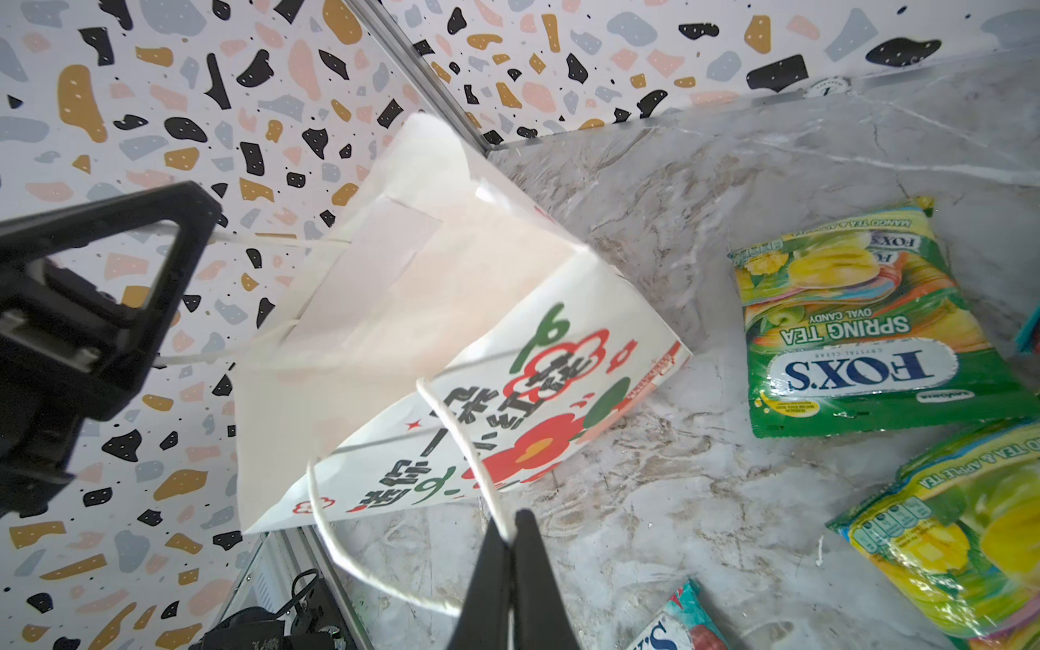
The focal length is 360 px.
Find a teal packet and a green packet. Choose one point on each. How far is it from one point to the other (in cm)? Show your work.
Teal packet: pixel (680, 628), depth ≈ 24.4 cm
Green packet: pixel (872, 353), depth ≈ 25.5 cm
Offset in the image plane ≈ 22.2 cm
Depth offset = 25.5 - 24.4 = 1.1 cm
Distance = √(offset in the image plane² + depth offset²) = √(22.2² + 1.1²) = 22.2 cm
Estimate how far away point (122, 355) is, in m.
0.141
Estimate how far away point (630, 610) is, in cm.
28.8
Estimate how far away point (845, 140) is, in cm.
34.3
